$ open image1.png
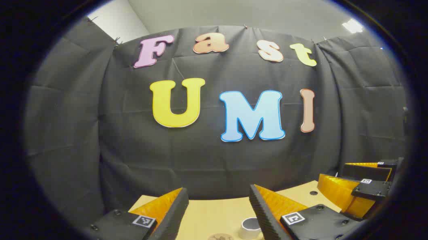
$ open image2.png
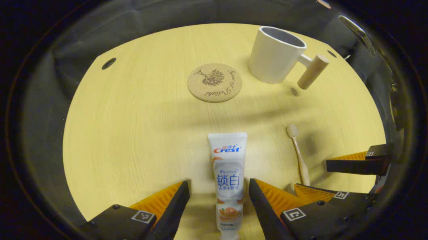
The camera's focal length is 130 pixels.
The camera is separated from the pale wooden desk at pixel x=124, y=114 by 19.6 centimeters.
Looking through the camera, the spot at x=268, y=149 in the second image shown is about 17.6 centimeters away.
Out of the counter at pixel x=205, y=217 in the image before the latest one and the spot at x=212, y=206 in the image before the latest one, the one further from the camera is the spot at x=212, y=206 in the image before the latest one.
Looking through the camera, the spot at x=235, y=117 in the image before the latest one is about 79.8 centimeters away.
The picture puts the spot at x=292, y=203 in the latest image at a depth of 7.6 centimeters.
